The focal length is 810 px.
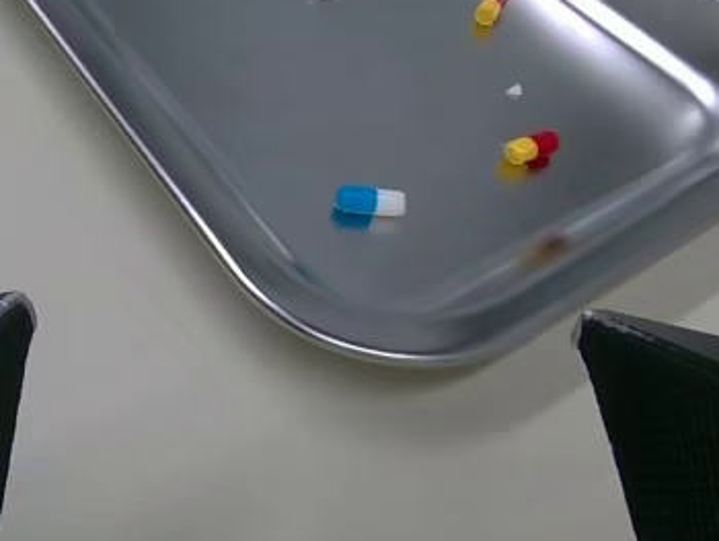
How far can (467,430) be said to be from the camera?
0.19 meters

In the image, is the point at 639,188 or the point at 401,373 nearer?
the point at 401,373

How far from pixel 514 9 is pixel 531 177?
3.40 inches

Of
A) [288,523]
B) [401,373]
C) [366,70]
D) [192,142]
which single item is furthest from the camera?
[366,70]

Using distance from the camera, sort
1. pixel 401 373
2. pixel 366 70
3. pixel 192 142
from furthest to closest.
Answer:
pixel 366 70 → pixel 192 142 → pixel 401 373

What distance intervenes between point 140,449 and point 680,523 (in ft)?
0.39

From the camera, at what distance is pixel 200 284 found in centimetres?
20.3

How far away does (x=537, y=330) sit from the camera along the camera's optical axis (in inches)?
7.57

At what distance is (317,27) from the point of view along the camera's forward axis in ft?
0.91

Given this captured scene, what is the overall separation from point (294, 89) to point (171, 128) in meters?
0.06

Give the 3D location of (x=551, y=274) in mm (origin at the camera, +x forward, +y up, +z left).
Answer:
(203, -1, -46)

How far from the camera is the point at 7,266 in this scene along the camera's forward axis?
0.20 metres

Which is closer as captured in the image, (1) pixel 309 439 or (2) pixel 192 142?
(1) pixel 309 439

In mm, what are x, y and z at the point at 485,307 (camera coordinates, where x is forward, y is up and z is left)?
(191, -9, -28)

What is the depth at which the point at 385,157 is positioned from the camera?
0.25 m

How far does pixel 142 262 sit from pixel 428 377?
78 millimetres

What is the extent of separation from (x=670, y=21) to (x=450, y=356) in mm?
180

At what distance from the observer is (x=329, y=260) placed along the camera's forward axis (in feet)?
0.71

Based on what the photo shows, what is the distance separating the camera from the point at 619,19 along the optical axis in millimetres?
306

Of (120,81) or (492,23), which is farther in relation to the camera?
(492,23)

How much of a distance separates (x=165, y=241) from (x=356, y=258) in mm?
51

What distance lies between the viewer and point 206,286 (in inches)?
7.98

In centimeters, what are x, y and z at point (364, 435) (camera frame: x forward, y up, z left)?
(18.5, -3.8, -0.1)
